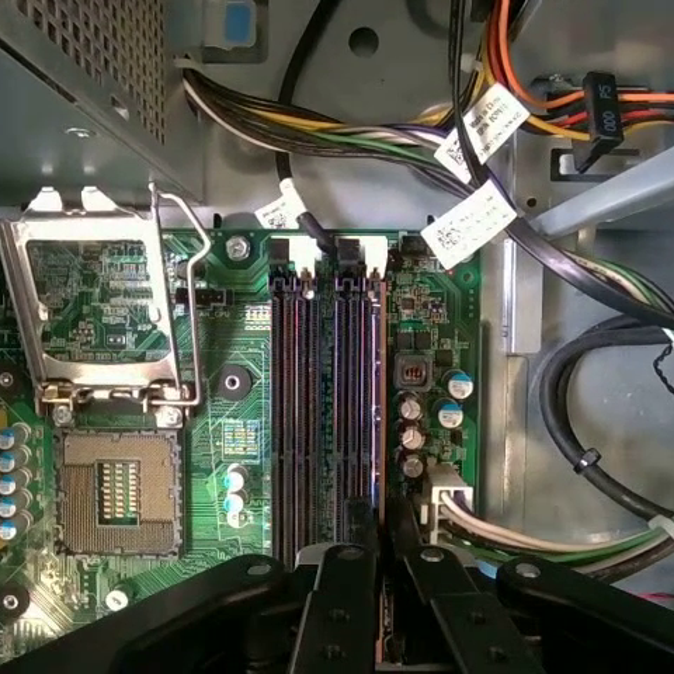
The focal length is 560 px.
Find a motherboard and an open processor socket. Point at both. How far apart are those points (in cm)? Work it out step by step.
Motherboard: pixel (229, 423), depth ≈ 18.2 cm
Open processor socket: pixel (108, 492), depth ≈ 18.2 cm
Gap in the image plane ≈ 4.6 cm
Depth gap = 18.2 - 18.2 = 0.0 cm
Total distance = √(gap in the image plane² + depth gap²) = √(4.6² + 0.0²) = 4.6 cm
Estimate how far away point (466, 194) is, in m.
0.166
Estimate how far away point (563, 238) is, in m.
0.170
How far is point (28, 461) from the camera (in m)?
0.182
